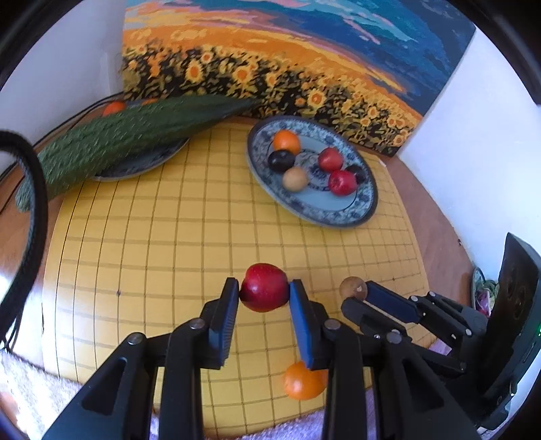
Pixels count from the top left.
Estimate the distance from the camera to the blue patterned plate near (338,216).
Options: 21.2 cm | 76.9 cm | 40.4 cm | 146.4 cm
21.2 cm

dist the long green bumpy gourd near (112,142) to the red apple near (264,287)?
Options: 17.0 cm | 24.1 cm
17.0 cm

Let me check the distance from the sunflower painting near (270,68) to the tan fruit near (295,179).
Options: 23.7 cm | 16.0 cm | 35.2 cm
16.0 cm

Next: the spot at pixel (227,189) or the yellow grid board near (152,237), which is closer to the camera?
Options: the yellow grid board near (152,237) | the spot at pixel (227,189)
the yellow grid board near (152,237)

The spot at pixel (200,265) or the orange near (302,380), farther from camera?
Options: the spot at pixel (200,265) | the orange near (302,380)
the spot at pixel (200,265)

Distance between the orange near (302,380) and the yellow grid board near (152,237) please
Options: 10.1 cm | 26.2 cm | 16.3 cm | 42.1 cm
16.3 cm

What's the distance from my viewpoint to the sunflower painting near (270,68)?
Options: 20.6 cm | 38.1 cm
20.6 cm

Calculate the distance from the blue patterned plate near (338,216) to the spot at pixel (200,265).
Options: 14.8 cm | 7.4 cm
14.8 cm

